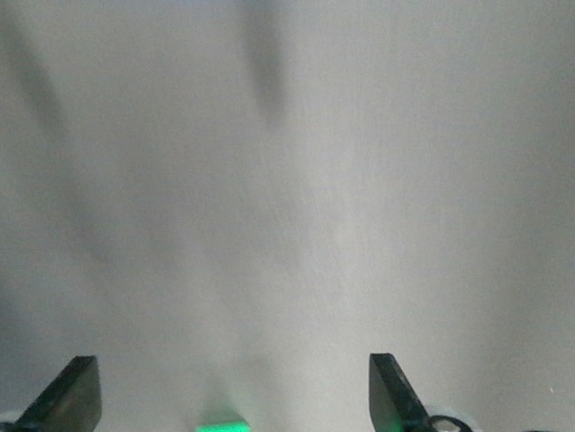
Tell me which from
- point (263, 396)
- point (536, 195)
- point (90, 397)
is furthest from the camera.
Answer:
point (263, 396)

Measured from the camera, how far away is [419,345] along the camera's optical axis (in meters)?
0.287

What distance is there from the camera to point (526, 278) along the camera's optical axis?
26.3 cm

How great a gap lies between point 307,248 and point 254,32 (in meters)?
0.110

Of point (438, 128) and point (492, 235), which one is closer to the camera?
point (438, 128)

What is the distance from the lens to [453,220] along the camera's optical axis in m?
0.238

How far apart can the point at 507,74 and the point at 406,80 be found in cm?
4.3

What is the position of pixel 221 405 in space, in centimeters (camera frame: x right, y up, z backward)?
(-4.4, -12.6, -30.6)

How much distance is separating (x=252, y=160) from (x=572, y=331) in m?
0.227

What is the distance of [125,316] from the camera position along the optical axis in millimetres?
257

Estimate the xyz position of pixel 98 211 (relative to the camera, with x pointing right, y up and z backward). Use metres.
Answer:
(-0.091, 0.002, -0.218)

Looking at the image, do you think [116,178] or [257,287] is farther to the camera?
[257,287]

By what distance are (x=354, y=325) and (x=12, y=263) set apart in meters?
0.190

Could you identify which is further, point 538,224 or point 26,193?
point 538,224

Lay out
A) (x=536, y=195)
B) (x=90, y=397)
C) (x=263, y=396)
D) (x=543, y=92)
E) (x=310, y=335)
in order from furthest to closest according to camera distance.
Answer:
(x=263, y=396)
(x=310, y=335)
(x=536, y=195)
(x=543, y=92)
(x=90, y=397)

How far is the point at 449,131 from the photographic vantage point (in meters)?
0.210

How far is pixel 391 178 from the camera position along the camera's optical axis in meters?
0.221

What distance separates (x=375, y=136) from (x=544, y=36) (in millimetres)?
77

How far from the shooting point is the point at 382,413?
0.443ft

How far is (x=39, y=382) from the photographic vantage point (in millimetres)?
282

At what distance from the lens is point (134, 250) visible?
0.761ft

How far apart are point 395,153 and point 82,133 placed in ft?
0.458

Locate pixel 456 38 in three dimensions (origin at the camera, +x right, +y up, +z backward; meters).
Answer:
(0.068, 0.071, -0.188)
